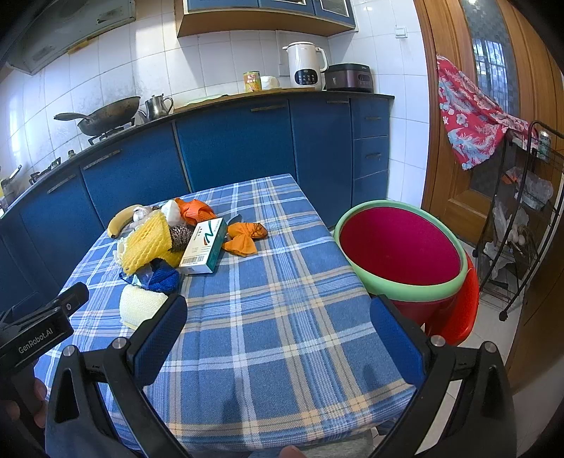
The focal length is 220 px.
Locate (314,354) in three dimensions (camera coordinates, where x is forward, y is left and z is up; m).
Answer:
(0.172, -0.030, -0.110)

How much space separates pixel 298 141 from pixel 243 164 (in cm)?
27.0

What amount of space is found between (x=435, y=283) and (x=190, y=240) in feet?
1.515

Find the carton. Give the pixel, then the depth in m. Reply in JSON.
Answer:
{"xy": [204, 247], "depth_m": 0.285}

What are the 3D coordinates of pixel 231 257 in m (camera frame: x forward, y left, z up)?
(0.304, 0.071, -0.035)

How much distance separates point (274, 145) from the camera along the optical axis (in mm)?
843

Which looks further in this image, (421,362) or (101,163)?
(101,163)

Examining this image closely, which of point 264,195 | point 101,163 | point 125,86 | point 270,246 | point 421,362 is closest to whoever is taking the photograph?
point 421,362

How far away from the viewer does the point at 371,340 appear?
17.2 centimetres

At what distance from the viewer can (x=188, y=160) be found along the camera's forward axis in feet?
2.267

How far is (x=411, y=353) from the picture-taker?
62 millimetres

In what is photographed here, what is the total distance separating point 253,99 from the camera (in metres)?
0.704

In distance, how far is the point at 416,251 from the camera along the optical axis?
0.401 m

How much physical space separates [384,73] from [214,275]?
148.3 cm

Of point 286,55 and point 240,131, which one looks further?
point 286,55

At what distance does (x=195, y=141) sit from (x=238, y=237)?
0.546 meters

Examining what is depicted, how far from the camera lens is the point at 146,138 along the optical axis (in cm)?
57.8

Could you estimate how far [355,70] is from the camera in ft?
3.208
